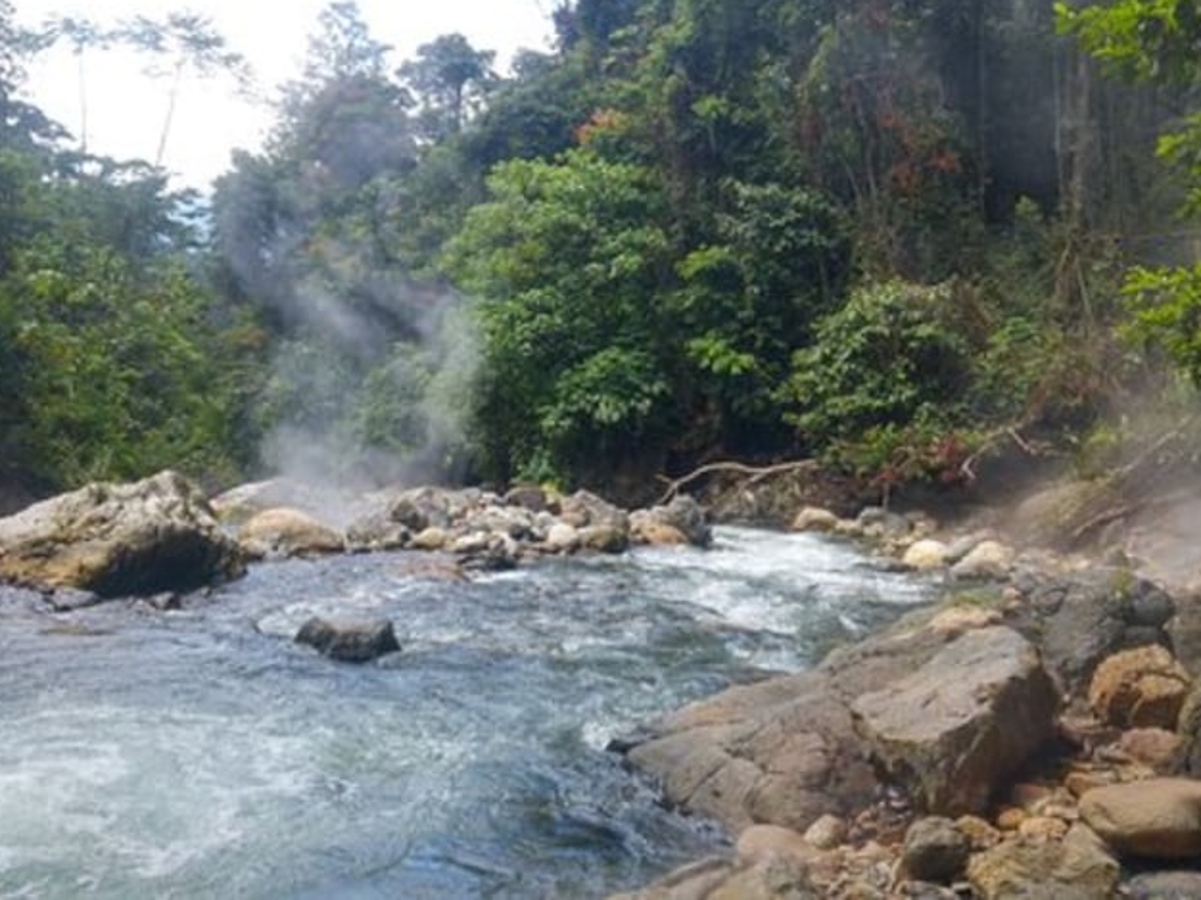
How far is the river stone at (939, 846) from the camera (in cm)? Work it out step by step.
Endpoints: (901, 850), (970, 850)
Actual size ~ 26.3 cm
Size in the image = 970 - 901 = 69 px
Focal length ~ 1130 px
Depth = focal length * actual size / size in the image = 1130 * 26.3 / 69 = 430.7 cm
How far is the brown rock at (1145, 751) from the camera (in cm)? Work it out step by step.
Endpoints: (1117, 746), (1180, 746)
Actual size ~ 29.3 cm
Size in the image = 1180 - 1117 = 63 px
Depth = focal length * actual size / size in the image = 1130 * 29.3 / 63 = 525.5 cm
